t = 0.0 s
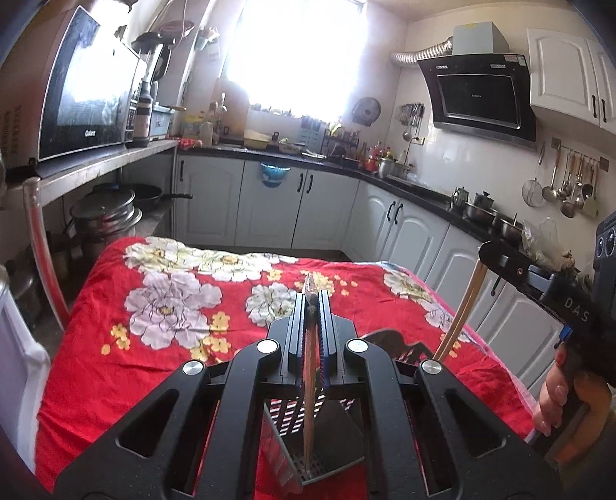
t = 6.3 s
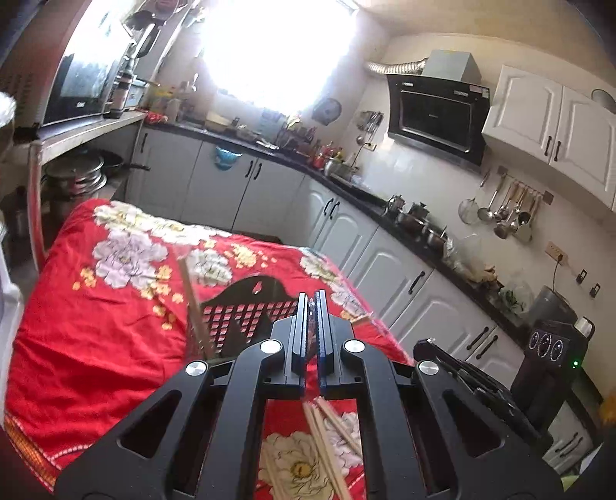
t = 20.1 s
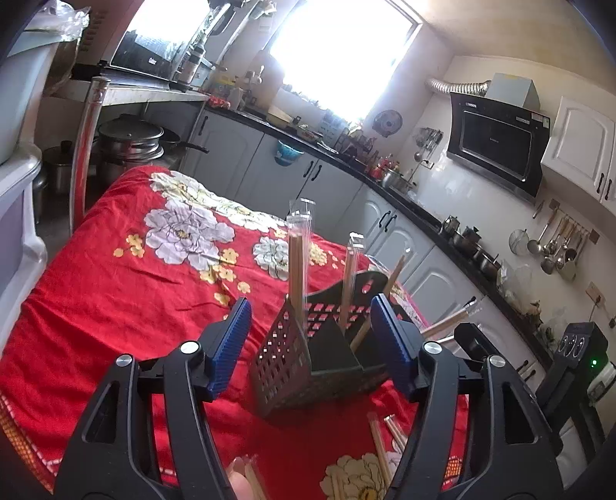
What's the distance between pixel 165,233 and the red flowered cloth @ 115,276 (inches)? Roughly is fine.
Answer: 5 inches
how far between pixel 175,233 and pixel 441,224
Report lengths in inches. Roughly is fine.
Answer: 63 inches
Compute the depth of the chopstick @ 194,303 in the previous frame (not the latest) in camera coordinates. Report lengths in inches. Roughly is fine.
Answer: 9 inches
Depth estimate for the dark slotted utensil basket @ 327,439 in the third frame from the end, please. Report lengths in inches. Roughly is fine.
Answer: 6 inches
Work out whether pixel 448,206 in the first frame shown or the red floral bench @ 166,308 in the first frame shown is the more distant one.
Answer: pixel 448,206 in the first frame shown
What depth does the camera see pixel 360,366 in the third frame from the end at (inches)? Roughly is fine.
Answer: 3 inches
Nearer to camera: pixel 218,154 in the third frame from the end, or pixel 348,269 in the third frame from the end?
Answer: pixel 348,269 in the third frame from the end
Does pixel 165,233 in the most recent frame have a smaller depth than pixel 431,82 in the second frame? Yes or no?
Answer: yes
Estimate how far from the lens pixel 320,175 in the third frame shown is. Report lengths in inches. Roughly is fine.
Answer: 63 inches
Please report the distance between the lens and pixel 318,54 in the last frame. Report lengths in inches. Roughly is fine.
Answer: 63 inches
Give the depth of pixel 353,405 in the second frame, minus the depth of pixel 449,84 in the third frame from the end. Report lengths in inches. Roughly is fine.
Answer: -32 inches
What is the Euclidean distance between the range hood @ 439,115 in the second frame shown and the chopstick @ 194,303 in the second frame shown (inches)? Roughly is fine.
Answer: 69 inches
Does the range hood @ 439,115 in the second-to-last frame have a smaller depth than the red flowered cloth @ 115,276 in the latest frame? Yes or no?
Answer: no
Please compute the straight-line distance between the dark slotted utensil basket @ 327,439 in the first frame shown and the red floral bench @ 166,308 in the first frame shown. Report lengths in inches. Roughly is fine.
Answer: 12 inches
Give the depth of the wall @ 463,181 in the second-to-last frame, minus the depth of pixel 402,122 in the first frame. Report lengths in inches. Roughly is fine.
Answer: -23 inches
